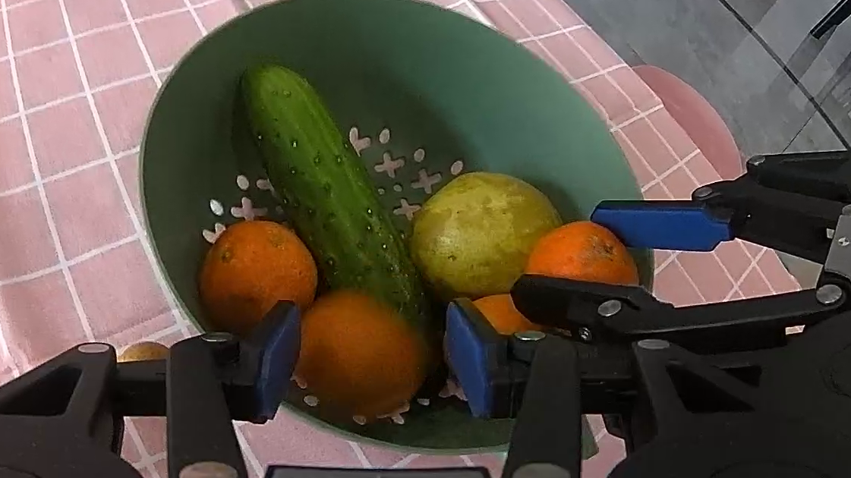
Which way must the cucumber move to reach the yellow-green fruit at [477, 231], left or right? right
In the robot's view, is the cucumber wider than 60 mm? nope
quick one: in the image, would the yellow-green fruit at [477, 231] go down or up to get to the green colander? up
